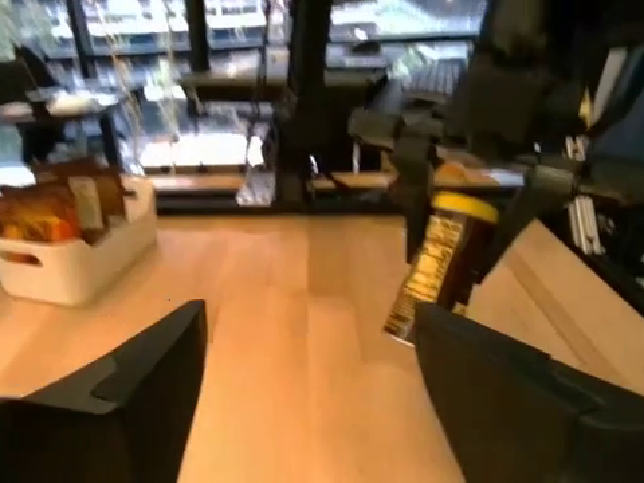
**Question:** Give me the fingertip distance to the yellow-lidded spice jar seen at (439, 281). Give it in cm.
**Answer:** Roughly 20.7 cm.

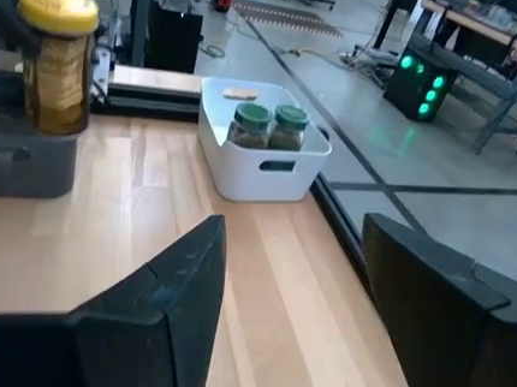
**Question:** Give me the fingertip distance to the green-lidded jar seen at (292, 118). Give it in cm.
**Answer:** Roughly 37.2 cm.

